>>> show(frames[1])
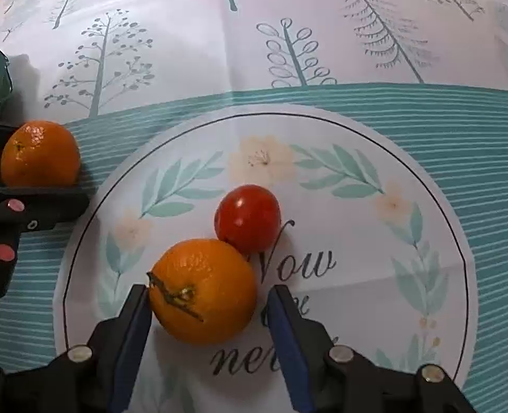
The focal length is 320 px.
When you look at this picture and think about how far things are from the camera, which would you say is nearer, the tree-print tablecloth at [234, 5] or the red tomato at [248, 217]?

the red tomato

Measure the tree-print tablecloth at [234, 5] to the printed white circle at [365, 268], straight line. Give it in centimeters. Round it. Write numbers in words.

twenty centimetres

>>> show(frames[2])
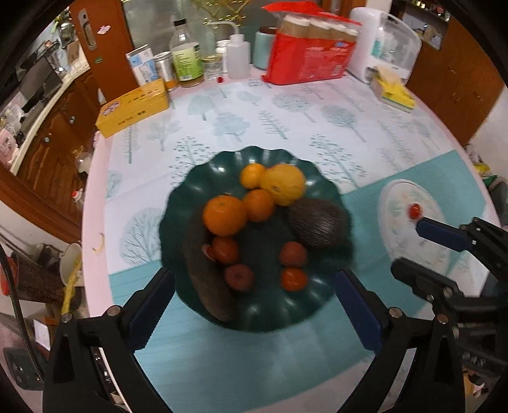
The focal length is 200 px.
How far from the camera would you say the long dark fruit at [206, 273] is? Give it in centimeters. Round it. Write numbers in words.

nineteen centimetres

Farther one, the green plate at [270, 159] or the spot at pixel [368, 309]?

the green plate at [270, 159]

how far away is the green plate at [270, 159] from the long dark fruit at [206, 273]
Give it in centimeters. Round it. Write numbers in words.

eighteen centimetres

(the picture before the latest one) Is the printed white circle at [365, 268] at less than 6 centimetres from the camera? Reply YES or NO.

NO

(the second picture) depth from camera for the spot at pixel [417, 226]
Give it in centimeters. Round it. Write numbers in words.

twelve centimetres

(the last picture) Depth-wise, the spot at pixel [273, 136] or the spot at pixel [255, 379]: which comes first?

the spot at pixel [255, 379]

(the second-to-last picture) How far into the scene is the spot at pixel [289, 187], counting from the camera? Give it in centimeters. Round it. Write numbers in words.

fifteen centimetres

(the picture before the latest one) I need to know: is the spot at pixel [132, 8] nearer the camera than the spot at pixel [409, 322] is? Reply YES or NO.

NO

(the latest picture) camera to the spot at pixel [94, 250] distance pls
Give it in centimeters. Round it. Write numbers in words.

twenty-three centimetres

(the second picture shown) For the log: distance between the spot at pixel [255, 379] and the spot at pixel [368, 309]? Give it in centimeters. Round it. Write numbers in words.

nineteen centimetres

